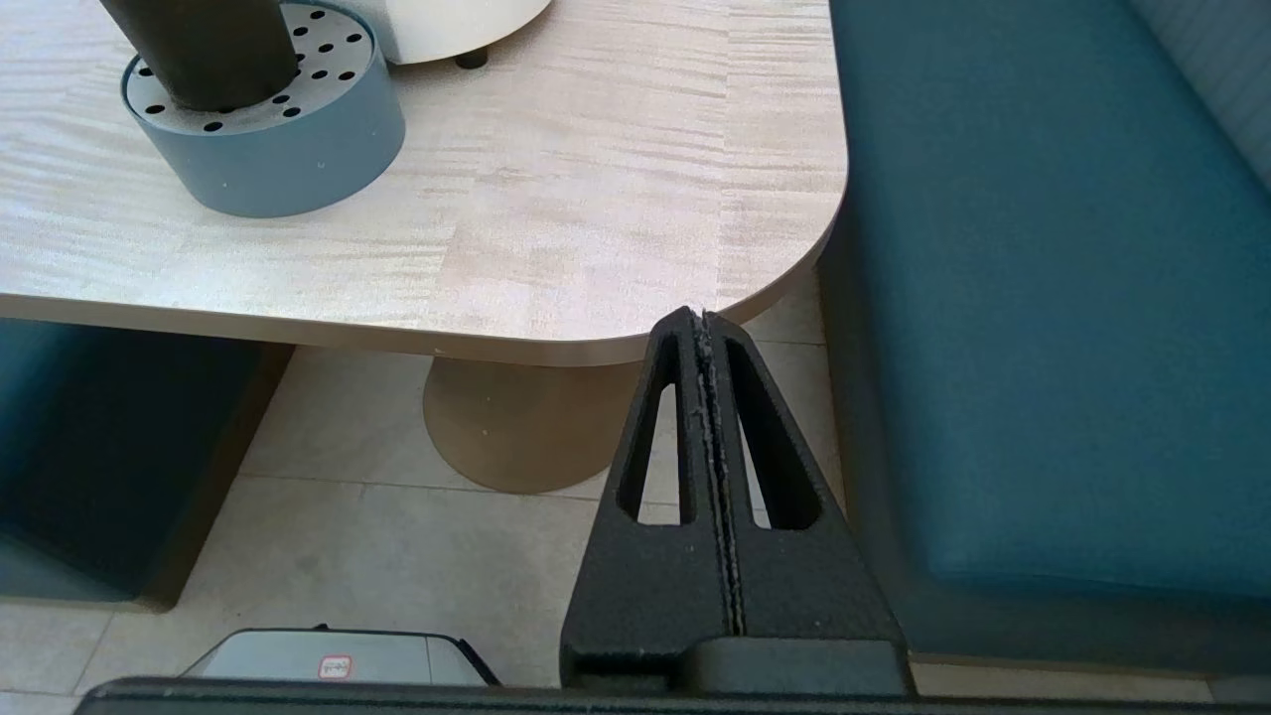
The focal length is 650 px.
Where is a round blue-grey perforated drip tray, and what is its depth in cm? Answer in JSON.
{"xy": [271, 157], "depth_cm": 29.9}
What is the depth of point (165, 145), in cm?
29.0
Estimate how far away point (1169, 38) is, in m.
0.87
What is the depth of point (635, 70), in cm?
37.6
